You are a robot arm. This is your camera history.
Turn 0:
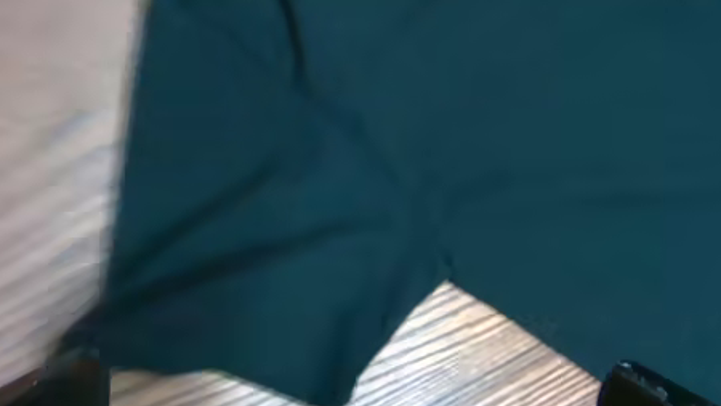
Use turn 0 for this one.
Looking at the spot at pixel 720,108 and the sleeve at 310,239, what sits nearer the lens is the sleeve at 310,239.
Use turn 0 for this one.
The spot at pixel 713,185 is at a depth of 33 centimeters.
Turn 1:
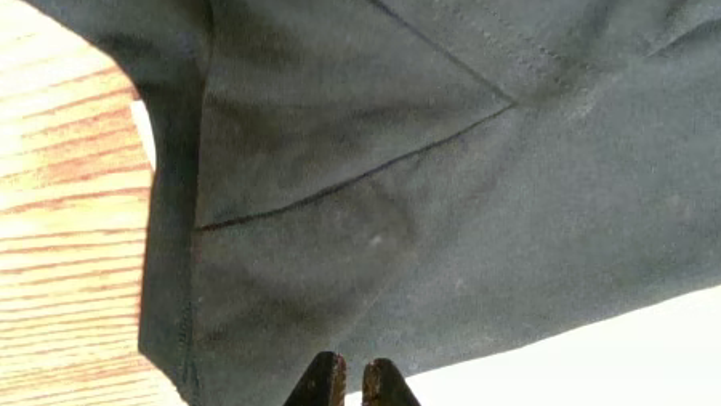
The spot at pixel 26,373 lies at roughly 20 centimeters from the camera.
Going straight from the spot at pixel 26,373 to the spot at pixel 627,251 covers 24 centimeters.
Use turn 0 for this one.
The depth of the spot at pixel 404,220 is 27 centimeters.
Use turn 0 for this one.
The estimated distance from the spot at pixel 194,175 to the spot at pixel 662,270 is 27 centimeters.
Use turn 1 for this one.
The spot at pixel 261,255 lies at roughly 19 centimeters from the camera.
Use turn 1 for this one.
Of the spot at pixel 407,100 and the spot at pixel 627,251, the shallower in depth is the spot at pixel 407,100.
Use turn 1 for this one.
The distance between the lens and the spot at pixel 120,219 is 18 centimeters.
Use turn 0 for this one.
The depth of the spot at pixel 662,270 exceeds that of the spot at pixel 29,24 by 6 centimeters.
